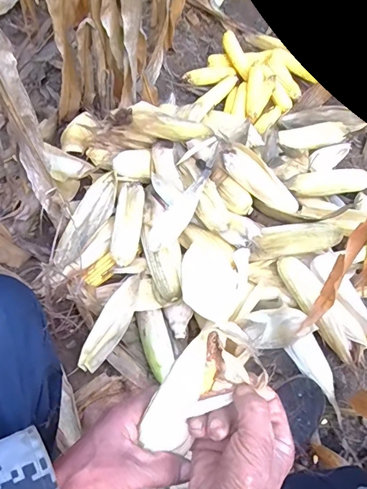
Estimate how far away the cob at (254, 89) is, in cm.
119.6
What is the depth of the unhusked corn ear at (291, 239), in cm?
86.5
